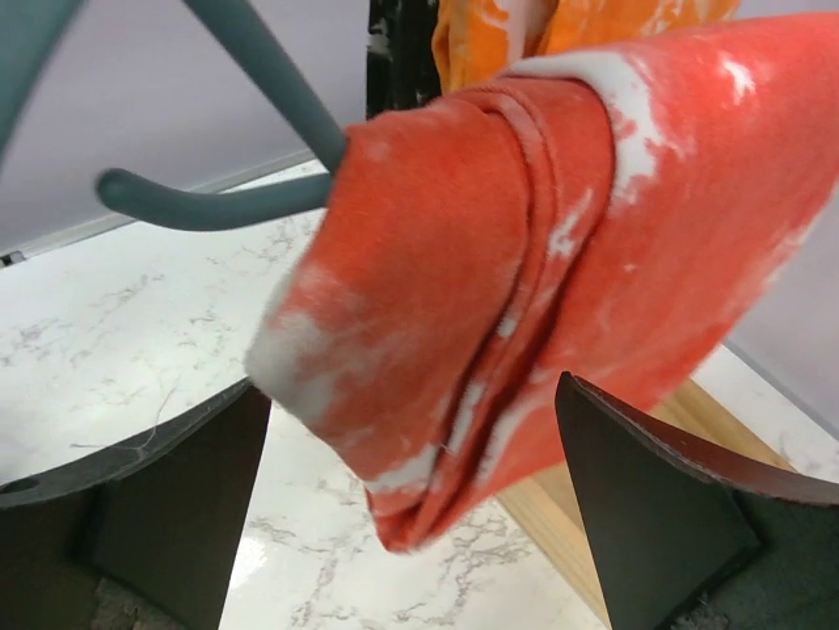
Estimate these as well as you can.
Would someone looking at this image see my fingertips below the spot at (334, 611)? no
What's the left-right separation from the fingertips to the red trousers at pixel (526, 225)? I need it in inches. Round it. right: 1 in
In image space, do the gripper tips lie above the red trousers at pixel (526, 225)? no
